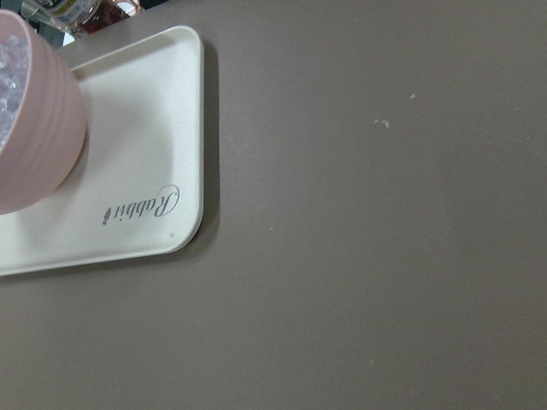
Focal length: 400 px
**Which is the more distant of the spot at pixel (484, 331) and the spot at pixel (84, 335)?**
the spot at pixel (84, 335)

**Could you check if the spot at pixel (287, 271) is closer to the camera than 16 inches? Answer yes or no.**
yes

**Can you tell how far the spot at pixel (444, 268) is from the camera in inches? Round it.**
approximately 9 inches

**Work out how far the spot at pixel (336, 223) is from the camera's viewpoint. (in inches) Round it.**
approximately 11 inches

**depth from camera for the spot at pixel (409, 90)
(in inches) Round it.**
approximately 11 inches

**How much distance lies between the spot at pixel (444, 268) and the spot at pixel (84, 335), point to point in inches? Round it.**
approximately 12 inches

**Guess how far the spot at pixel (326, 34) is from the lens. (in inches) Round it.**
approximately 13 inches

